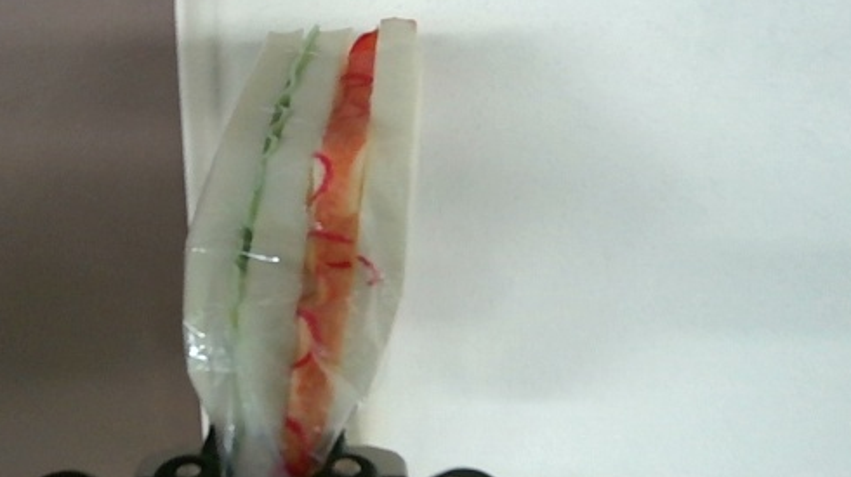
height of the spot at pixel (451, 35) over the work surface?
~0 millimetres.
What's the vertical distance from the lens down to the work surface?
~254 millimetres.
